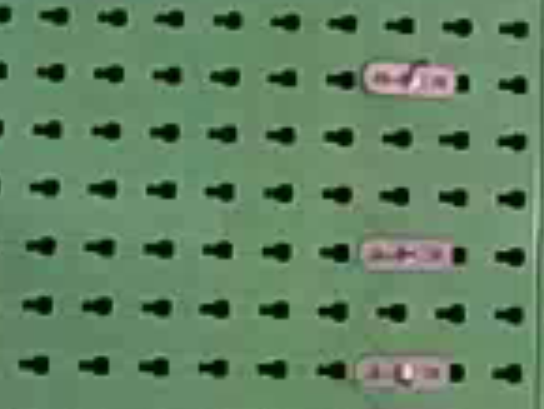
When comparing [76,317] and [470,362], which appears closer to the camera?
[470,362]

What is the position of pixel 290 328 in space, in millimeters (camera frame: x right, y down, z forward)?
(19, 106, 704)

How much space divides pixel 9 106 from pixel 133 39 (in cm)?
12.0

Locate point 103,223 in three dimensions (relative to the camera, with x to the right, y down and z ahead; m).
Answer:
(-0.137, 0.016, 0.743)

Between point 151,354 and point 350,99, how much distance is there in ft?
0.90

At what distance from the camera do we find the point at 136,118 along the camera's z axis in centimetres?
74.5

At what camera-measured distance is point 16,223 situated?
2.485 feet

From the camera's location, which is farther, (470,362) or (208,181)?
(208,181)

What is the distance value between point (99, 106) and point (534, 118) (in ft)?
1.24

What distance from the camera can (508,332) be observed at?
26.24 inches

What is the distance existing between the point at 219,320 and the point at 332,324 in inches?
3.75

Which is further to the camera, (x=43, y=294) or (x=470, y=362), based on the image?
(x=43, y=294)

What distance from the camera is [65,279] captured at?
0.74 m

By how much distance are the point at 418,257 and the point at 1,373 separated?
0.36m

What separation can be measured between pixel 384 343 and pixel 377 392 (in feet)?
0.14

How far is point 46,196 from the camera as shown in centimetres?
75.1

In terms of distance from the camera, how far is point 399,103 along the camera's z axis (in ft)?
2.30

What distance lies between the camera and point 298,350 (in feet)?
2.30

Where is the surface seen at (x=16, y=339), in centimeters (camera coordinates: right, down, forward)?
(-20.7, 11.5, 74.8)

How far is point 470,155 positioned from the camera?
68.5 cm

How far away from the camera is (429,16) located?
703 mm
